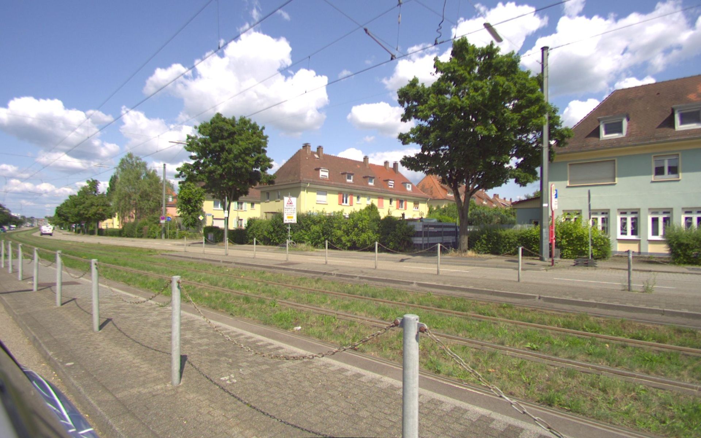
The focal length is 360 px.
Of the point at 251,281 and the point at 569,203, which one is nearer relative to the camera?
the point at 251,281

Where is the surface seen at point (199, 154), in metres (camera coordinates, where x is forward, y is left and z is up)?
(33.61, 13.45, 5.64)

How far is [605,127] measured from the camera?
22.5 meters

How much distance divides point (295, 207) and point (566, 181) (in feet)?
61.6

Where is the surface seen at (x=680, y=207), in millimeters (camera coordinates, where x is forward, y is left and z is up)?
(19335, -17805, 517)

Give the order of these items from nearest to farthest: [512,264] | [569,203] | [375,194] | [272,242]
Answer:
1. [512,264]
2. [569,203]
3. [272,242]
4. [375,194]

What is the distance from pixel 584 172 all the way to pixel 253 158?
25.1m

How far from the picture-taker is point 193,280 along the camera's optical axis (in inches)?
456

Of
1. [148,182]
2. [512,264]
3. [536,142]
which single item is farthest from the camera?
[148,182]

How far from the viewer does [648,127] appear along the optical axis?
21339mm

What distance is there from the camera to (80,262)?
1783 cm

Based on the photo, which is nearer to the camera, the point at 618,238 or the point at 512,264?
the point at 512,264

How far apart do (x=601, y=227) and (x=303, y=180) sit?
90.0ft

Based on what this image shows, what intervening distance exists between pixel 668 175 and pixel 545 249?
1336cm

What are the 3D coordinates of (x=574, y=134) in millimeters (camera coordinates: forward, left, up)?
(19497, -12281, 4324)

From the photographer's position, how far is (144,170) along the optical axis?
229ft

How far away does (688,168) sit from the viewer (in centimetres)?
1917

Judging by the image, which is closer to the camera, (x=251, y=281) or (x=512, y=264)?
(x=251, y=281)

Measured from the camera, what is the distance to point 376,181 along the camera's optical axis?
5092 cm

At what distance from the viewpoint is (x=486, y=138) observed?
61.5 feet

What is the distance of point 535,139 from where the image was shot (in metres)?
20.3

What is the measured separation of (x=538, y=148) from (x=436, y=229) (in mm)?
8033

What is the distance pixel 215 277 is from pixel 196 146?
25774 mm
